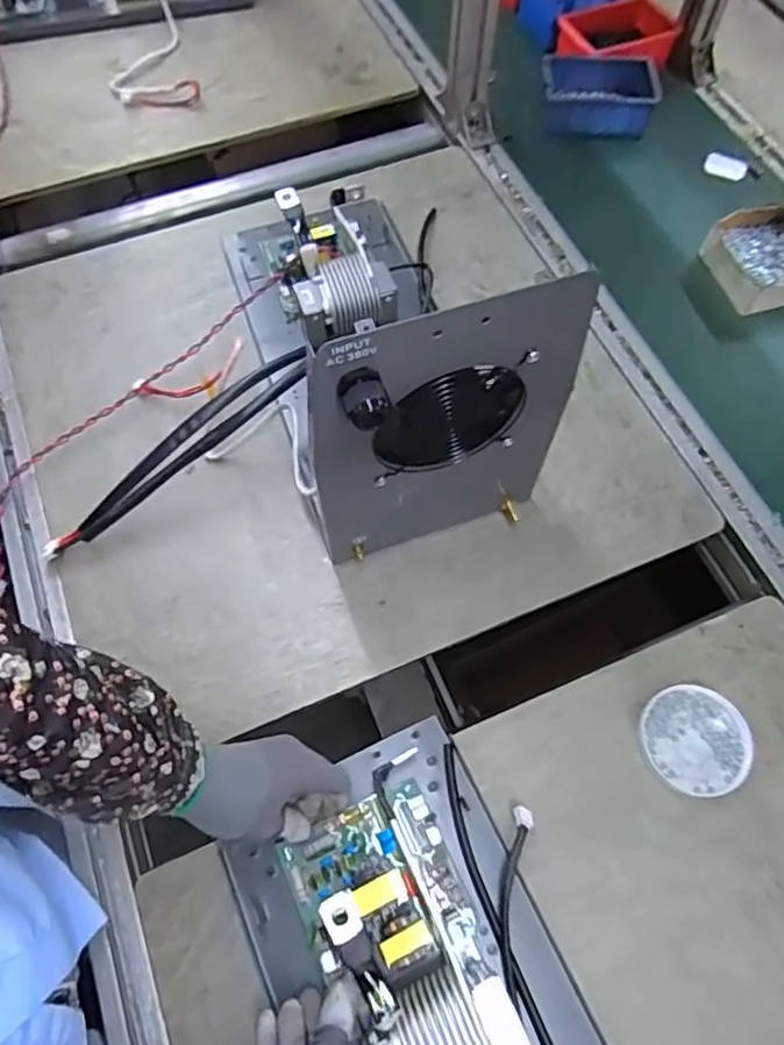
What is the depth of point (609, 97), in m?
0.887
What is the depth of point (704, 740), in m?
0.564
